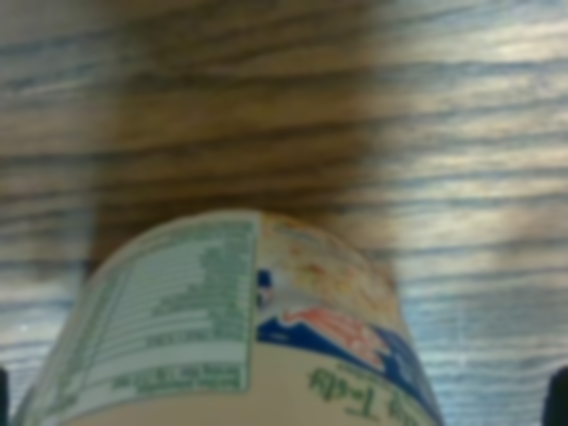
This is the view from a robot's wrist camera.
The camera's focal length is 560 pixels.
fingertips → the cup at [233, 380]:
31 mm
